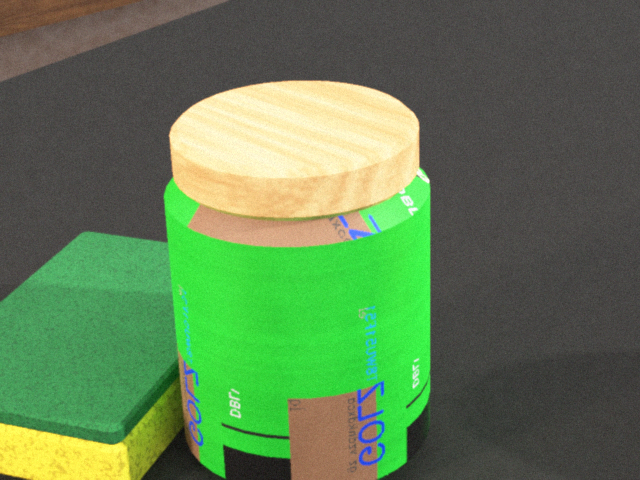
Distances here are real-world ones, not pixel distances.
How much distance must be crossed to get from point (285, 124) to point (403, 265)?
5.0 cm

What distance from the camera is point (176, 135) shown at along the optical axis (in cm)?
38.9

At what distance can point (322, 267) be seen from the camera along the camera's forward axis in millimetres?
374

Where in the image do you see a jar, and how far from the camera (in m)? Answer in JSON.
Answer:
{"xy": [301, 281], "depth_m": 0.375}

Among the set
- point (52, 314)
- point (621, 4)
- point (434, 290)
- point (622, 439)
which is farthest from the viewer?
point (621, 4)

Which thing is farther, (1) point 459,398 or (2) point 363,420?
(1) point 459,398

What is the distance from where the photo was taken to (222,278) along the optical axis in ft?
1.250

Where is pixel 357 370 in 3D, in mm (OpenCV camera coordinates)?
(10, 35, 391)

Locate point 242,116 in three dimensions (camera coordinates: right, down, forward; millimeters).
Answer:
(-21, -34, 399)

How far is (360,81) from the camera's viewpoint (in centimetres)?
72.1

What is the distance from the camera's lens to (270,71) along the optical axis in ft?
2.425

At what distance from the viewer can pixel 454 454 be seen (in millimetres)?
430

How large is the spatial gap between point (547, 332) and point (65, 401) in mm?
169

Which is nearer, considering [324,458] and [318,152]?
[318,152]

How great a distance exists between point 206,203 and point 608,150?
0.299 metres

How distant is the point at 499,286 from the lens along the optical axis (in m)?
0.523

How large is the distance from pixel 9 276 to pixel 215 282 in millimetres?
183

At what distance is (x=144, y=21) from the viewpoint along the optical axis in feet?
11.766
